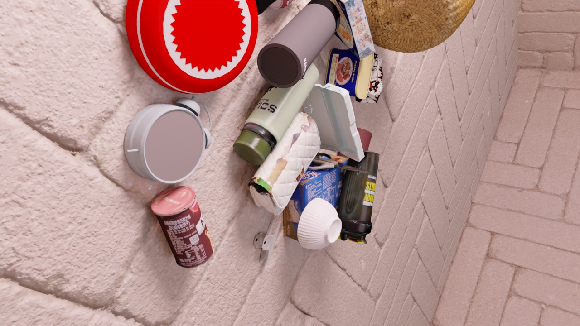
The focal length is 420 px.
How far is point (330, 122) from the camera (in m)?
0.91
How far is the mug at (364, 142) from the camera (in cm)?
113.2
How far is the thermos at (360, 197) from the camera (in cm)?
100.7
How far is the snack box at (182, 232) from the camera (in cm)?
68.4
